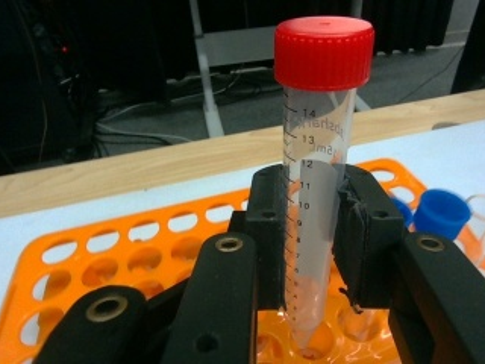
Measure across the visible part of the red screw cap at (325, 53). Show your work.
Real span ≈ 1.8 cm
Edges: (275, 53), (372, 53)
Span in the image = 372 - 275 = 97 px
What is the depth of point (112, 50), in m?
1.514
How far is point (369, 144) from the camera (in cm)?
34.1
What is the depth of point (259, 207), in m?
0.079
